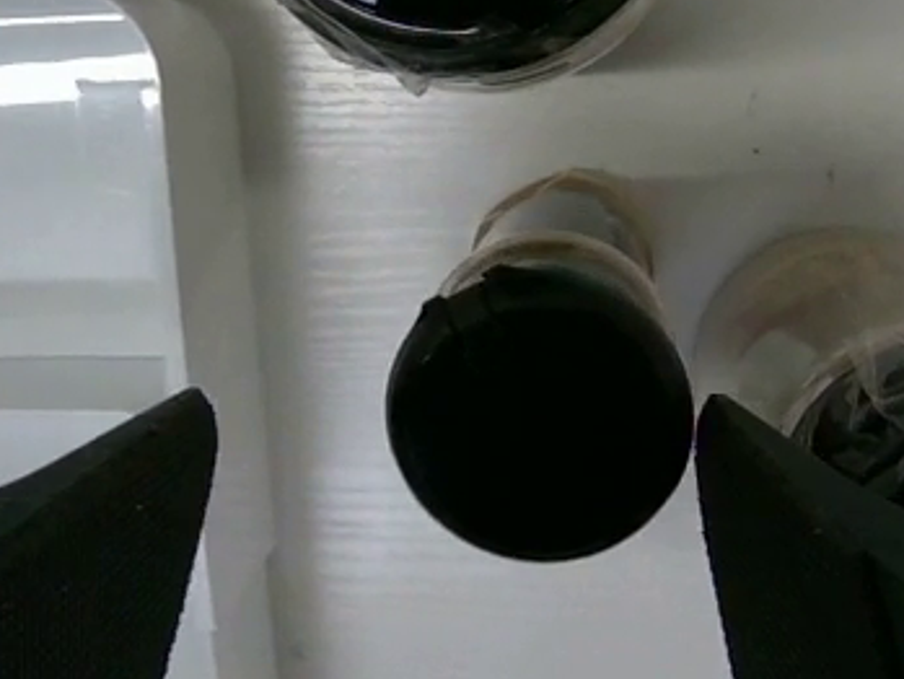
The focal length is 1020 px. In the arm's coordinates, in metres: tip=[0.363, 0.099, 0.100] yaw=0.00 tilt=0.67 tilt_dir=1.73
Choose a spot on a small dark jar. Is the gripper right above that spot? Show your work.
Small dark jar: at (540, 408)
Going straight down, the gripper lands at: (452, 413)
Error right in the picture ≈ 0.015 m
Error up in the picture ≈ 0.008 m
Picture right, in the arm's axes = (cos(yaw), sin(yaw)) = (cos(0.00), sin(0.00)) = (1.000, 0.000)
Picture up, in the arm's axes = (-sin(yaw), cos(yaw)) = (0.000, 1.000)
Move = error right * picture right + error up * picture up = 0.015 * (1.000, 0.000) + 0.008 * (0.000, 1.000) = (0.015, 0.008) m
Goal = tip + move = (0.363, 0.099) + (0.015, 0.008) = (0.378, 0.107) m
Length of the move = sqrt(0.015^2 + 0.008^2) = 0.017 m
Lined up (within 0.02 m)? 0.017 < 0.02, so yes
